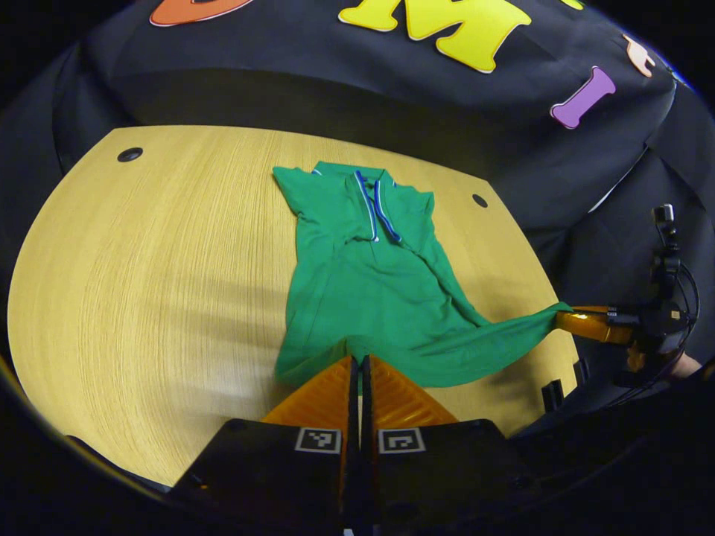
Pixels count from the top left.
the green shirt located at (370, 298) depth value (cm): 29.5
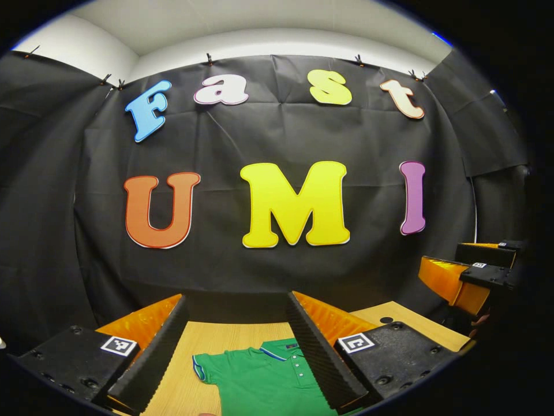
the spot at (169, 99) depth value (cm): 51.4
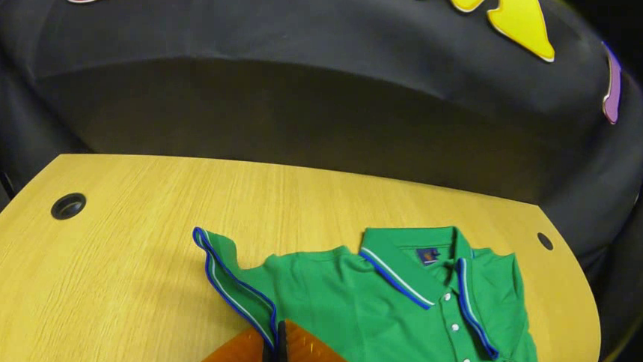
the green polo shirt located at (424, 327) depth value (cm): 18.4
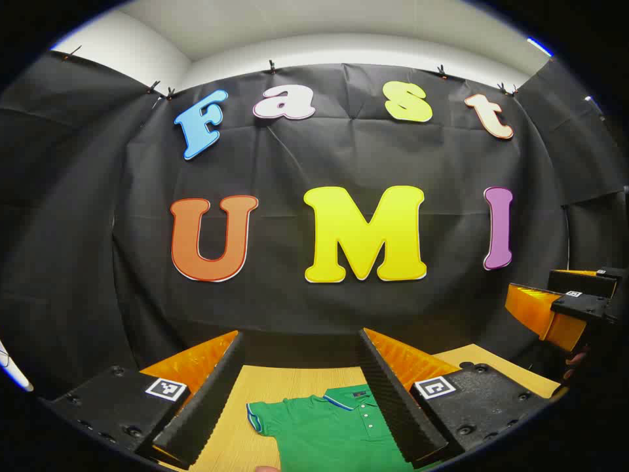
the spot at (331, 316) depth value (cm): 51.5
